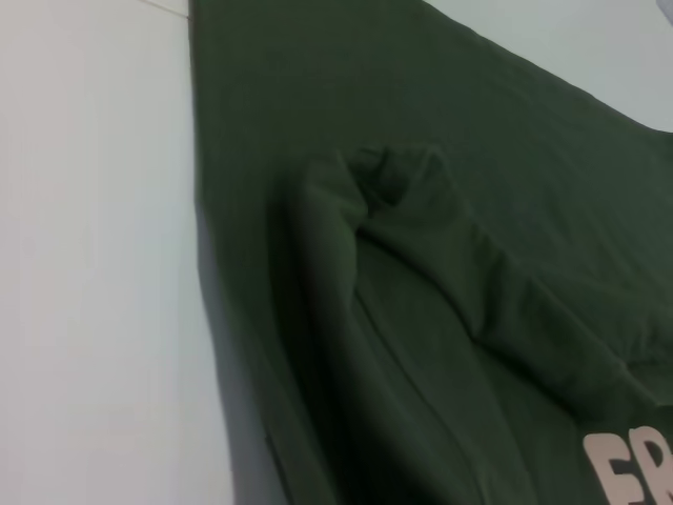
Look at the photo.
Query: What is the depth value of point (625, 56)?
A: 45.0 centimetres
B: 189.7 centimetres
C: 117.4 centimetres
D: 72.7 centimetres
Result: D: 72.7 centimetres
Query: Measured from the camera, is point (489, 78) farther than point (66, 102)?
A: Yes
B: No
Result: A: Yes
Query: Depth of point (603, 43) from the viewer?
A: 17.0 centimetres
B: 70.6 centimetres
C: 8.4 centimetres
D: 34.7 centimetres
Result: B: 70.6 centimetres
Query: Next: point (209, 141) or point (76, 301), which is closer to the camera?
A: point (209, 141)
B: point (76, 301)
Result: B: point (76, 301)
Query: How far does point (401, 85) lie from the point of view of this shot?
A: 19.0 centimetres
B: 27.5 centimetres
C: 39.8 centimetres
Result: C: 39.8 centimetres
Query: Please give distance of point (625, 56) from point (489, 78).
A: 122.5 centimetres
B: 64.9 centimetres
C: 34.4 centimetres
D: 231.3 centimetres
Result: C: 34.4 centimetres
